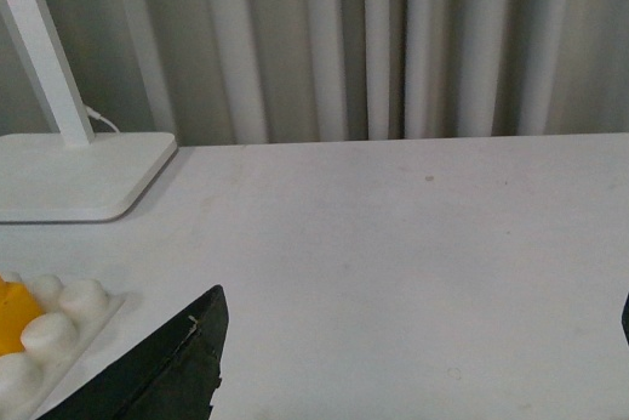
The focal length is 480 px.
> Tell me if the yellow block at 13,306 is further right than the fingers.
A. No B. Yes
A
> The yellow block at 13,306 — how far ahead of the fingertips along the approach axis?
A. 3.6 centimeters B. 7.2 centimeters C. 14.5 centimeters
C
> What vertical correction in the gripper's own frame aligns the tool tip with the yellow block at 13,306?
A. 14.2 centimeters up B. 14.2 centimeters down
B
